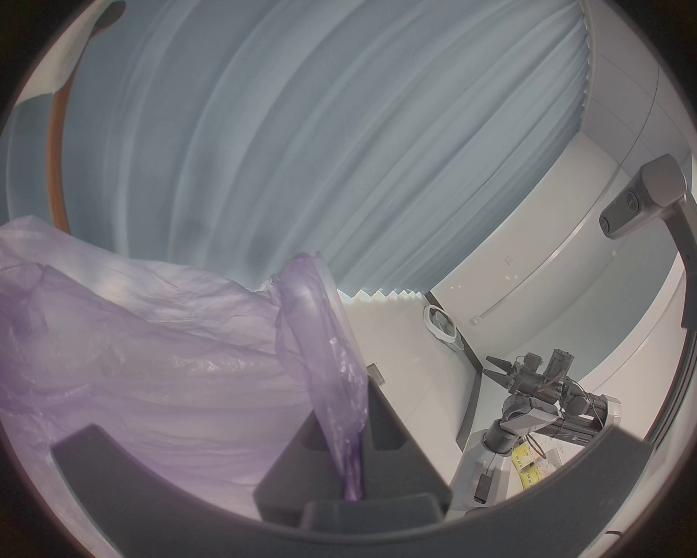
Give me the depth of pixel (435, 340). 158.4cm
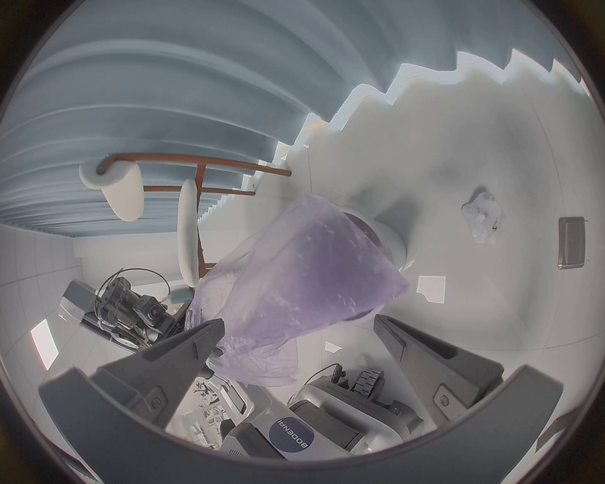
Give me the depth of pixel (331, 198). 57.8cm
